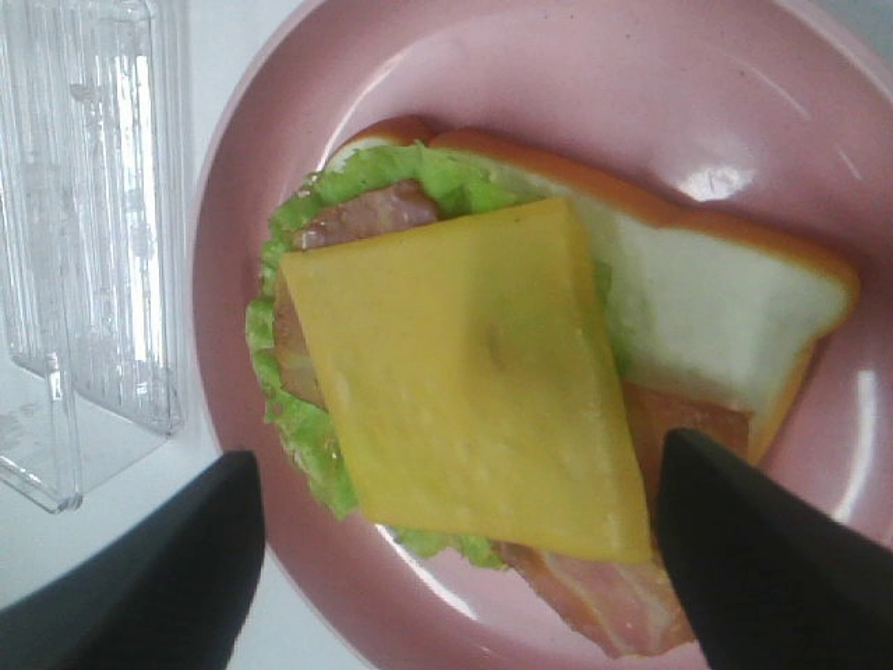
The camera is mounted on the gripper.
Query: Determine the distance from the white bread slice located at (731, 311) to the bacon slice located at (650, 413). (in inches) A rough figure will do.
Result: roughly 1 inch
